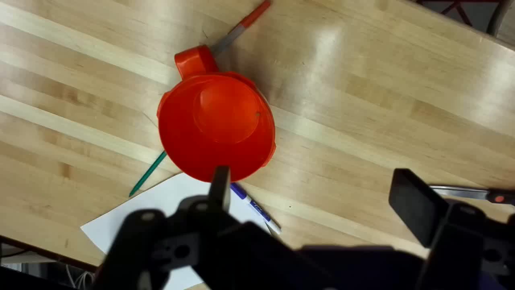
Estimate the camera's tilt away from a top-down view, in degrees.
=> 24
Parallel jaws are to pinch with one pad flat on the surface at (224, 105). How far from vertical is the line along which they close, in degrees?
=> 4
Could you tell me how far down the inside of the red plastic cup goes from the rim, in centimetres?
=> 7.9
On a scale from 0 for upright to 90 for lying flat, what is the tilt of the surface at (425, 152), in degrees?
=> 90
